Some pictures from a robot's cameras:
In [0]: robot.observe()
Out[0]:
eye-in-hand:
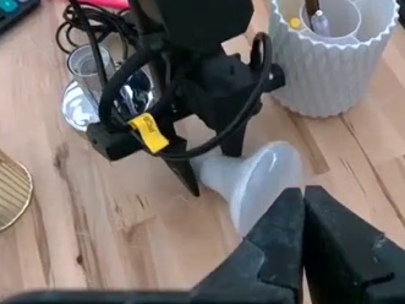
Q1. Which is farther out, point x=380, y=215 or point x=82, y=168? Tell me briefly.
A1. Point x=82, y=168 is deeper.

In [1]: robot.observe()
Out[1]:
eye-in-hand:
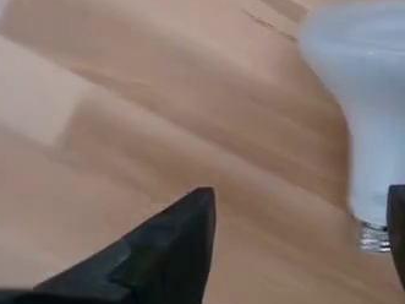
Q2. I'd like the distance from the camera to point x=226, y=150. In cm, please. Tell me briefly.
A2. About 21.0 cm.

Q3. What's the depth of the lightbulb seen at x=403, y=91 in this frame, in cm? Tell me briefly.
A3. 15.9 cm, roughly.

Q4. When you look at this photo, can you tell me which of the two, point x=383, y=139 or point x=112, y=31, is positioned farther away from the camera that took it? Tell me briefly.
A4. The more distant is point x=112, y=31.

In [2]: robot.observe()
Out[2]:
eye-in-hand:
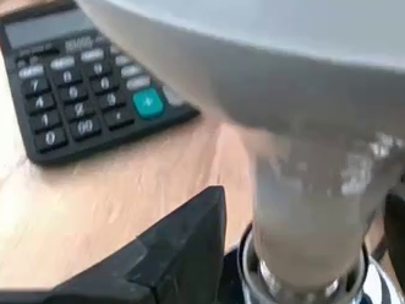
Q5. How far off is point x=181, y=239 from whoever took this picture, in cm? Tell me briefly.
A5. 7.5 cm or so.

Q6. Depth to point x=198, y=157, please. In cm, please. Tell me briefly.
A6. 26.1 cm or so.

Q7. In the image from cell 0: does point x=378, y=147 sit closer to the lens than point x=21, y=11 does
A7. yes

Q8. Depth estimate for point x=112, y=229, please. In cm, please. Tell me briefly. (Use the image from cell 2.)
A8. About 23.1 cm.

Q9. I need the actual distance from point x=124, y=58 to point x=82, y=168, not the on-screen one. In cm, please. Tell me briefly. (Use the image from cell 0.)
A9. About 14.1 cm.

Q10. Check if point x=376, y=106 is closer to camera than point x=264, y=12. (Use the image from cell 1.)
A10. yes

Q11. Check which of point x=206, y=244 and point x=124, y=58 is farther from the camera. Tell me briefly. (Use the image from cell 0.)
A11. Point x=124, y=58 sits farther back.

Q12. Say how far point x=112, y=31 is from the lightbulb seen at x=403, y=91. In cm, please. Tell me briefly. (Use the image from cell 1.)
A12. Roughly 14.6 cm in a straight line.

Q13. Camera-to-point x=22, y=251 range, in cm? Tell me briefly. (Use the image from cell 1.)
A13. 22.0 cm or so.

